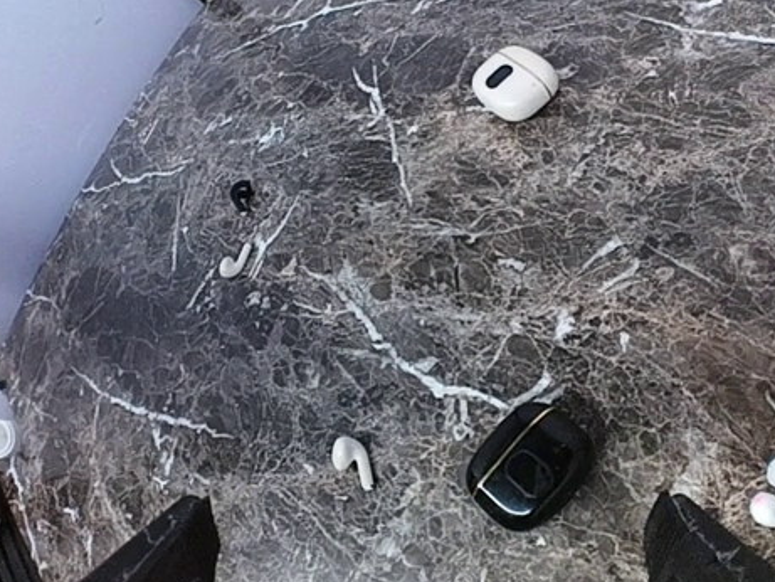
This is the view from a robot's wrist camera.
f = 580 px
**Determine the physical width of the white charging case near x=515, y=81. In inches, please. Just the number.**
1.8

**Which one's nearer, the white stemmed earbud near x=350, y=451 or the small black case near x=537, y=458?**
small black case

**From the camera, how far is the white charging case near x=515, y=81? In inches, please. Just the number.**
12.8

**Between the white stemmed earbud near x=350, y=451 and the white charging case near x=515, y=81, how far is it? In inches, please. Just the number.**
8.8

